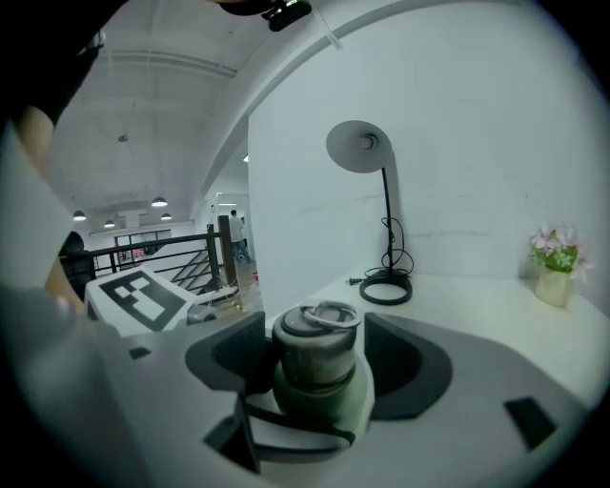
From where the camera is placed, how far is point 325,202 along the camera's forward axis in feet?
2.213

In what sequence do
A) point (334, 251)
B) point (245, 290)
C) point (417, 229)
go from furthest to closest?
1. point (245, 290)
2. point (334, 251)
3. point (417, 229)

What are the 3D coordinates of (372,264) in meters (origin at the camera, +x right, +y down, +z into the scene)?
(0.255, 0.093, 0.552)

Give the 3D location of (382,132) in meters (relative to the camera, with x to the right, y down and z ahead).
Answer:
(0.144, -0.216, 0.224)

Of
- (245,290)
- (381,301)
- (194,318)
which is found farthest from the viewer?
(245,290)

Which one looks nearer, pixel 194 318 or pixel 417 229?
pixel 194 318

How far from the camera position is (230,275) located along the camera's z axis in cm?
216.7

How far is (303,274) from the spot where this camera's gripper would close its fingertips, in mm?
742

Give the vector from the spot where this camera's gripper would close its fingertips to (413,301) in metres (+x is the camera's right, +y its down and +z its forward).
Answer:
(0.260, 0.094, 0.184)

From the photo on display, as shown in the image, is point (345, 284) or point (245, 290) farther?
point (245, 290)

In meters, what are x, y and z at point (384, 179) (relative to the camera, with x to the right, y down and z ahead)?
(0.239, -0.198, 0.405)

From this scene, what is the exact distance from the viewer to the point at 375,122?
1.488 ft

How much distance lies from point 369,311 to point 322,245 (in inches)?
17.83

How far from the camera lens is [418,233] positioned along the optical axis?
1.393ft

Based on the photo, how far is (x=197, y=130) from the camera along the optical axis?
2.482 m

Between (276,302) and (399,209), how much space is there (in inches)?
41.85

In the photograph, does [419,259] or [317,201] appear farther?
[317,201]

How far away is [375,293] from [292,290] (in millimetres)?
668

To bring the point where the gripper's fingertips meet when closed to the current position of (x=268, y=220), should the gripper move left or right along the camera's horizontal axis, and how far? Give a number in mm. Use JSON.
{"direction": "left", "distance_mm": 297}

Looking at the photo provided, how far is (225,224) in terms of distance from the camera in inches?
84.77

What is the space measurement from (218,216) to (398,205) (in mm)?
2456

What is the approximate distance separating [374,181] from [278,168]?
0.647m

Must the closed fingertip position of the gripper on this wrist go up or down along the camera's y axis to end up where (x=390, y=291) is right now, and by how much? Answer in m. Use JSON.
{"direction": "down", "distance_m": 0.087}

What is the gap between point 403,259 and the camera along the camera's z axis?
463 mm

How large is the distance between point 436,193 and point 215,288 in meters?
2.896

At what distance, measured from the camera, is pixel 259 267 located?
121.3 cm

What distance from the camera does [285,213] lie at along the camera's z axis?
2.905ft
